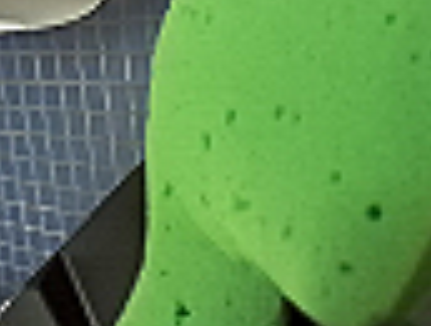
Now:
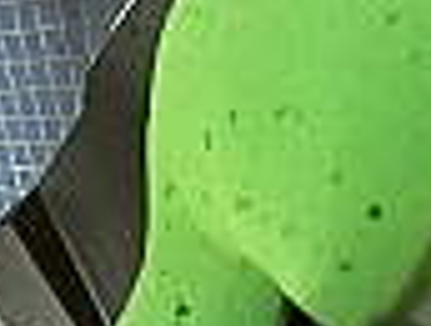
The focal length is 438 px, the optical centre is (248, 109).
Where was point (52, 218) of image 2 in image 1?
[75, 285]
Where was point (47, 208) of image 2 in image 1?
[71, 275]
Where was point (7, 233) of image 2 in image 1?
[34, 298]
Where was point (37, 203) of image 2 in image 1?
[62, 269]
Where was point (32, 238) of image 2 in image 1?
[57, 304]
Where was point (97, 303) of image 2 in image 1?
out of view
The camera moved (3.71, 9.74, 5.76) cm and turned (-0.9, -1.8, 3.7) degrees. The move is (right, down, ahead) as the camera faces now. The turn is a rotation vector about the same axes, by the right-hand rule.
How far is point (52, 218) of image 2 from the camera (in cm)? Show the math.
Match in image 1: (75, 285)
Lens distortion: small
Without the rotation = (75, 285) rotated by (0.9, 1.8, -3.7) degrees = (103, 285)
Disparity in y = 285 - 218 = 67 px
Pixels from centre = 285 - 109 = 176 px
Depth = (focal length * move down - pixels from centre * move ahead) / disparity = (438 * 9.74 - 176 * 5.76) / 67 = (4266.12 - 1013.76) / 67 = 3252.36 / 67 = 48.5 cm
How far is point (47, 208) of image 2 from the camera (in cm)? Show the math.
Match in image 1: (71, 275)
Lens distortion: small
Without the rotation = (71, 275) rotated by (0.9, 1.8, -3.7) degrees = (98, 276)
Disparity in y = 276 - 208 = 68 px
Pixels from centre = 276 - 109 = 167 px
Depth = (focal length * move down - pixels from centre * move ahead) / disparity = (438 * 9.74 - 167 * 5.76) / 68 = (4266.12 - 961.92) / 68 = 3304.2 / 68 = 48.6 cm
